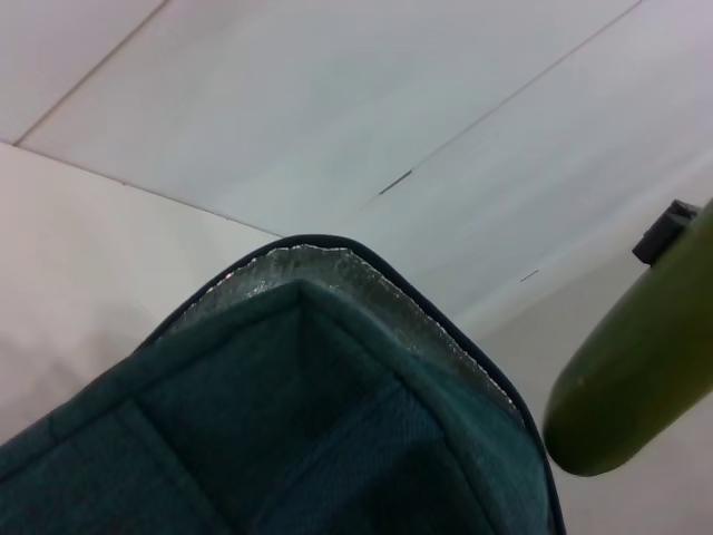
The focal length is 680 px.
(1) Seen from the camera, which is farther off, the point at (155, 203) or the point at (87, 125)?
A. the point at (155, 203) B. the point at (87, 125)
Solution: A
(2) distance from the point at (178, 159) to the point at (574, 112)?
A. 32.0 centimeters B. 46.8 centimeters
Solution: B
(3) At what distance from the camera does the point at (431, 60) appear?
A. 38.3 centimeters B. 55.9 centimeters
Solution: B
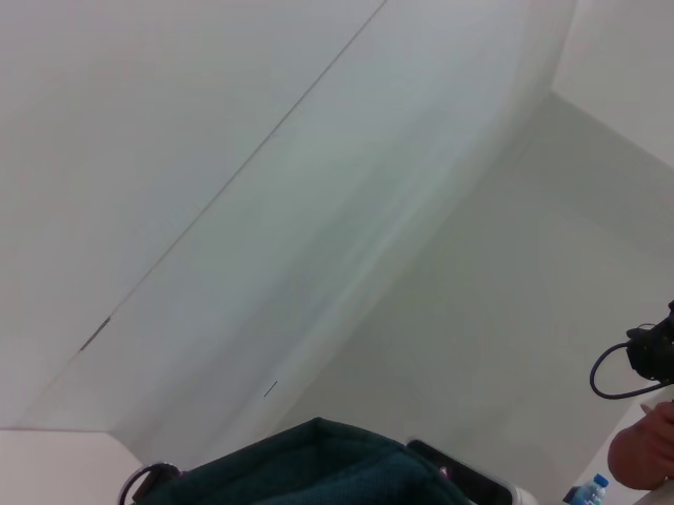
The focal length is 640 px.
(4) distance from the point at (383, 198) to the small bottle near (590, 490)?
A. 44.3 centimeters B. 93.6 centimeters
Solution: B
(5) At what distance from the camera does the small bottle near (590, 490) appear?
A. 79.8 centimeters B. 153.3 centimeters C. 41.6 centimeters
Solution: B
